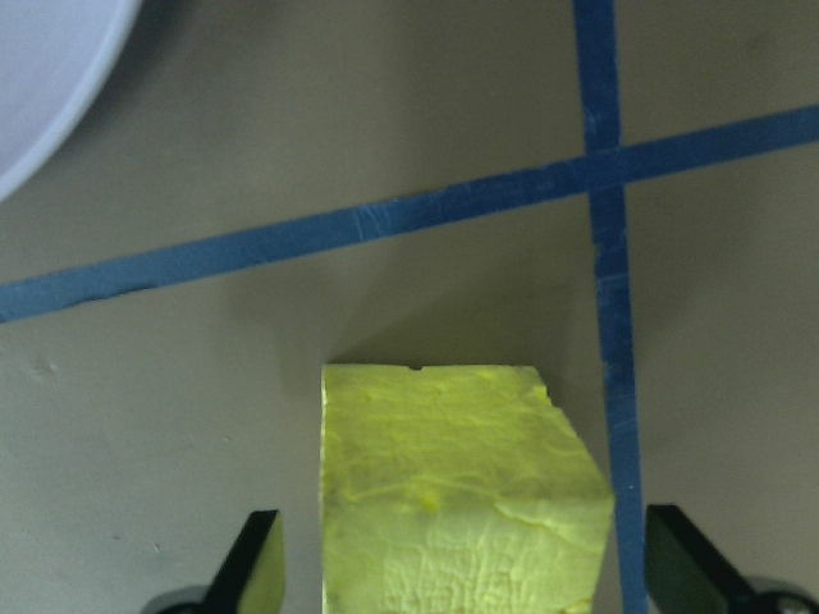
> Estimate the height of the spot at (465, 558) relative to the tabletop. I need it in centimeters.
About 5.9 centimeters.
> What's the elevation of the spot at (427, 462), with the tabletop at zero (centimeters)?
About 4.6 centimeters.
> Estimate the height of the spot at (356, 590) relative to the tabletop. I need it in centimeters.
About 5.9 centimeters.
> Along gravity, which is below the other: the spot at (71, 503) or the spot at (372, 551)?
The spot at (71, 503).
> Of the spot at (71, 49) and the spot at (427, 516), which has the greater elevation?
The spot at (427, 516).
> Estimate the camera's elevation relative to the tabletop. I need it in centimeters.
About 15.2 centimeters.
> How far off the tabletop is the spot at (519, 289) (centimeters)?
About 0.0 centimeters.
